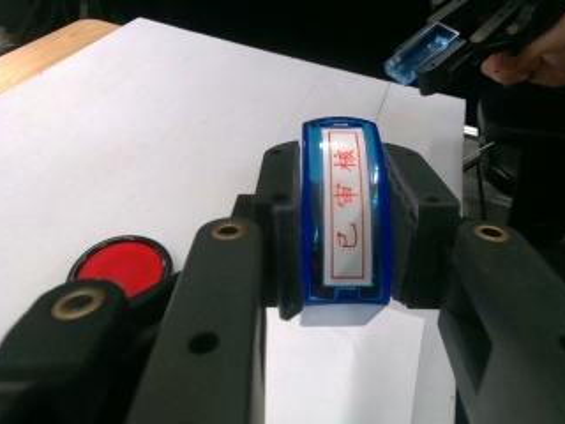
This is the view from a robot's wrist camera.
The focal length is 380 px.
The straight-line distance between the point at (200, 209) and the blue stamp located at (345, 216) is 25.6 centimetres.
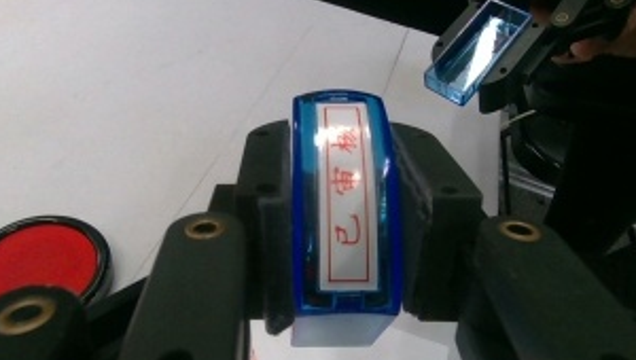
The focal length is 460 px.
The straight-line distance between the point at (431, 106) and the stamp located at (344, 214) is 33.7 centimetres.
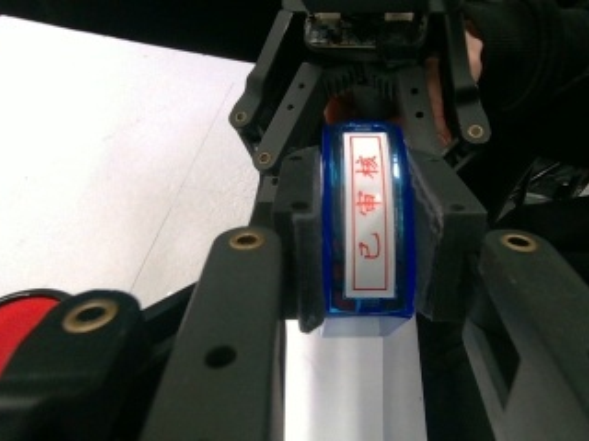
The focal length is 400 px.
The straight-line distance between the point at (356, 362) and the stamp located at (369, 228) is 18.2 centimetres.
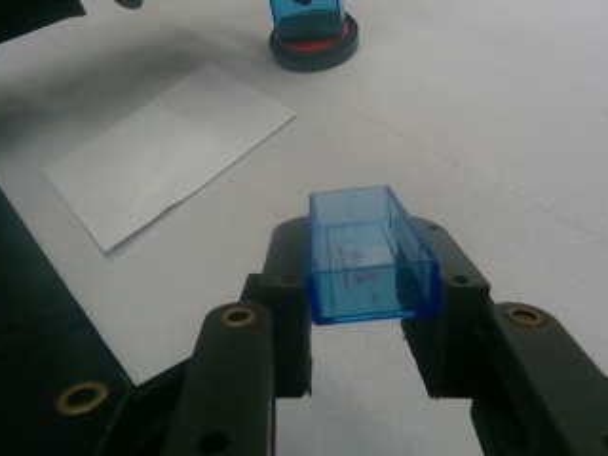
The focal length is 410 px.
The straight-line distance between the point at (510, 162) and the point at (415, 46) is 12.9 centimetres.
